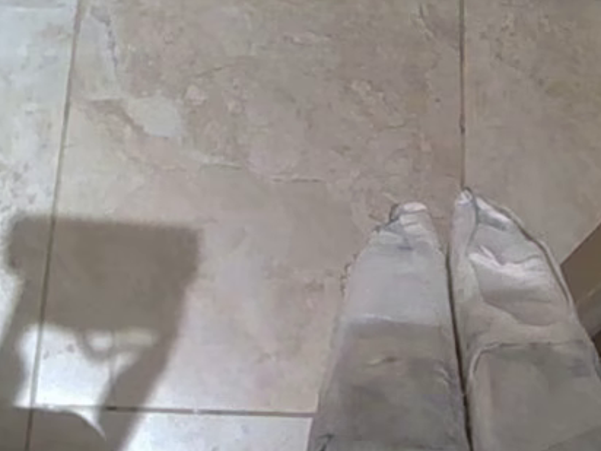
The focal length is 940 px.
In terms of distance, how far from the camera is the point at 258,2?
2.775 ft

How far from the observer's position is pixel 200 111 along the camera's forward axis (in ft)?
2.669

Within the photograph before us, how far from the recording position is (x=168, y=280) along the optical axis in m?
0.769

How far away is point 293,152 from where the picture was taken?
0.804m

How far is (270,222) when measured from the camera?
785mm

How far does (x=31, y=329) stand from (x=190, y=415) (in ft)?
0.473

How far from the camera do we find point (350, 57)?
831mm

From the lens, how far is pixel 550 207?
0.794 metres

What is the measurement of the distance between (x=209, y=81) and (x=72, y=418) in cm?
30.5

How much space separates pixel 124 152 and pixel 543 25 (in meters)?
0.389

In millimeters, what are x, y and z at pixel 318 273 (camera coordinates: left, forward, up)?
(-16, 772, -39)

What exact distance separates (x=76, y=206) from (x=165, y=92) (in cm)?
12.4

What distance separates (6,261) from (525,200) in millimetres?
434

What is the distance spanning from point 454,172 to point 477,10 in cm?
15.8

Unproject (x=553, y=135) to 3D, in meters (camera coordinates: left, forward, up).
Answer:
(-0.223, 0.812, 0.080)

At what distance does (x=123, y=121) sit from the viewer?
0.809 m

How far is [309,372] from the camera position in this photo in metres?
0.753

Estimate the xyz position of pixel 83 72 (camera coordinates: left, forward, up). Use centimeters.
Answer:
(18.4, 82.3, 13.1)
